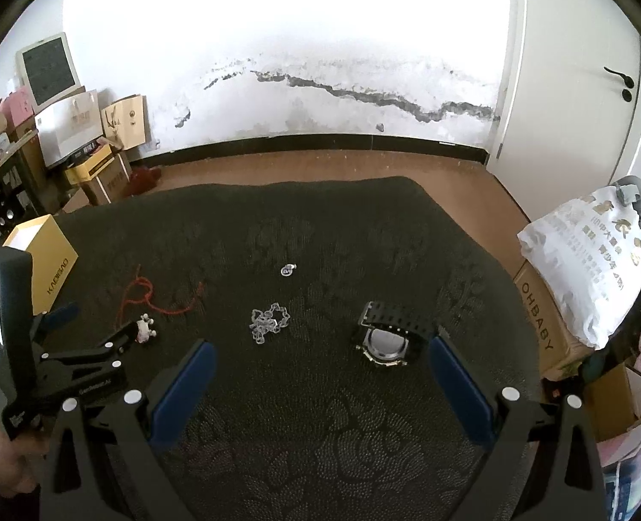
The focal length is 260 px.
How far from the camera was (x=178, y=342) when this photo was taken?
24.1 cm

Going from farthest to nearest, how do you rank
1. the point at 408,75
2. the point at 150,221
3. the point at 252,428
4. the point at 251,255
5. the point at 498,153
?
the point at 498,153 → the point at 408,75 → the point at 150,221 → the point at 251,255 → the point at 252,428

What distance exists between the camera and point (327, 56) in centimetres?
108.7

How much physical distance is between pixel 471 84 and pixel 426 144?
20.33 inches

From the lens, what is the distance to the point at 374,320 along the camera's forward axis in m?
0.197

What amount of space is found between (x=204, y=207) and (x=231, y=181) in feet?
3.294

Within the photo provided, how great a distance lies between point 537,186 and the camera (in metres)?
0.963

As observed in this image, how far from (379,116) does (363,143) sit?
0.658ft

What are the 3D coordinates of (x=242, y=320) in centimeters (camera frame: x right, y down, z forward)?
(-8.2, 6.2, 26.1)

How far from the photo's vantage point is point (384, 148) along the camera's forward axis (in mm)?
1474

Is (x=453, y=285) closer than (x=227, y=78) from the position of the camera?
Yes

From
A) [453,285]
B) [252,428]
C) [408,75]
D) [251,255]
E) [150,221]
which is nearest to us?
[252,428]

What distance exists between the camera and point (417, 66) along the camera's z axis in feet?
3.562

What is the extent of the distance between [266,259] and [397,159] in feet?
4.461

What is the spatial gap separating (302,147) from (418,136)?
716 mm

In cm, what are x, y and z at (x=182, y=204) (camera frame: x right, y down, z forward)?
(-24.3, -10.0, 41.0)

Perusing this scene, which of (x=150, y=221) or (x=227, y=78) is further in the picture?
(x=227, y=78)

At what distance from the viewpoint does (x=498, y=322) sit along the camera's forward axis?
245 mm

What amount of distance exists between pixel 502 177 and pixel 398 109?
76.2 cm

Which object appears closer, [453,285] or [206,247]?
[453,285]

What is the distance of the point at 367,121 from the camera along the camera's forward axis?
1.365m

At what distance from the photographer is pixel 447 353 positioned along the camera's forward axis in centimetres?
9.0

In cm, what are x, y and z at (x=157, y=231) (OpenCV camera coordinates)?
(-26.4, -4.8, 36.4)
